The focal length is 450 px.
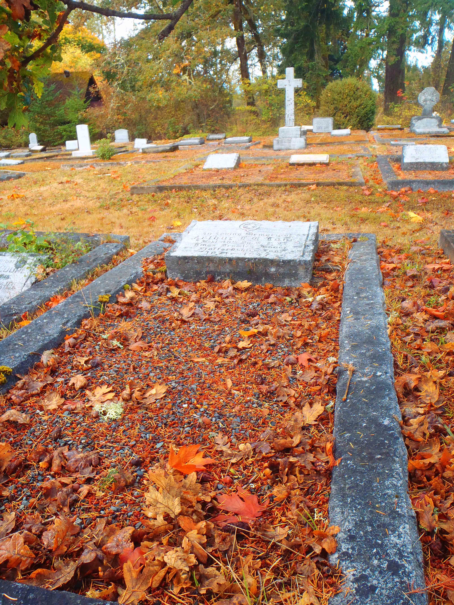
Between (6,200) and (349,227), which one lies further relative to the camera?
(6,200)

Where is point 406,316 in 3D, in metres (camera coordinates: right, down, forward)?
(1.40, 0.11, 3.52)

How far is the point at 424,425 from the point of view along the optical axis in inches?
87.8

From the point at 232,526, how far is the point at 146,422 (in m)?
0.84

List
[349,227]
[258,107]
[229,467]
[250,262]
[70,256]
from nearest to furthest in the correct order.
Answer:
1. [229,467]
2. [250,262]
3. [70,256]
4. [349,227]
5. [258,107]

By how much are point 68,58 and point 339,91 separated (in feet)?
109

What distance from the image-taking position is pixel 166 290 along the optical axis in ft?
13.5

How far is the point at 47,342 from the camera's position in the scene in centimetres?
317

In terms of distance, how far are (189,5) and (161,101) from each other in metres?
21.0

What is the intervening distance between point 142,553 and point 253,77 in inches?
1193

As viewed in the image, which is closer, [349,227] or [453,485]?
[453,485]

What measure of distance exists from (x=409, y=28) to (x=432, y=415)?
28086 millimetres

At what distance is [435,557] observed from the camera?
1.65m

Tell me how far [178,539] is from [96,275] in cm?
335

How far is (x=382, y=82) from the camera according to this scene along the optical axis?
1284 inches

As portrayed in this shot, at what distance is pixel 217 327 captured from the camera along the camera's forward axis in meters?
3.44

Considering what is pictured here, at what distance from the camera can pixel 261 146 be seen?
16312 mm

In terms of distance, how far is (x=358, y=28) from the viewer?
24.8 meters

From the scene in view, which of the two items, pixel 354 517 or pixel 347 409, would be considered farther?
pixel 347 409

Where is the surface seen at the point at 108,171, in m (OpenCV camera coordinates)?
(-3.54, -3.93, 13.42)

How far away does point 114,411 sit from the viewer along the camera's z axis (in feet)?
8.25

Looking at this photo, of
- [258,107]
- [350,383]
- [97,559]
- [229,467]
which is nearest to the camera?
[97,559]

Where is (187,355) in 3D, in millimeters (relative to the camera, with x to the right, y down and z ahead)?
(-270, 366, 3082)
